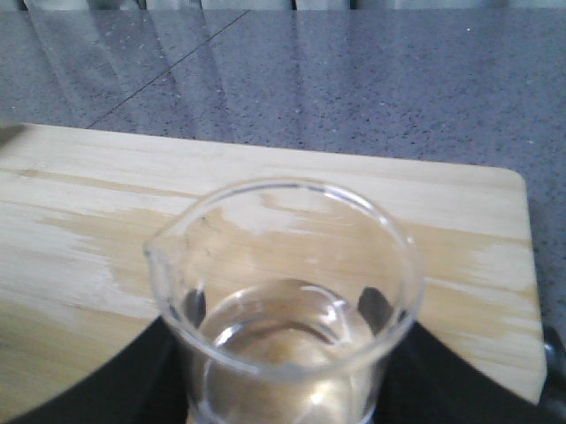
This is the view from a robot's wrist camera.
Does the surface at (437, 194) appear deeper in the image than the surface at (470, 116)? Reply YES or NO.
NO
